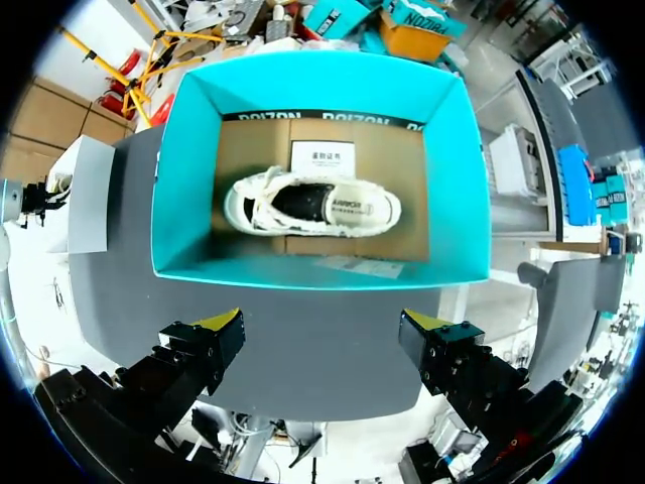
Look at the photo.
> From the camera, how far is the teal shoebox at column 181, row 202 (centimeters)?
24.7 cm.
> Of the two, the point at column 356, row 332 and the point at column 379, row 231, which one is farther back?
The point at column 356, row 332.
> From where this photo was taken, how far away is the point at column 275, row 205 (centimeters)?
28.6 cm.
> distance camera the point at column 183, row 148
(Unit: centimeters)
23.4 cm.
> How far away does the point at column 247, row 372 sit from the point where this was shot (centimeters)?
35.0 cm.
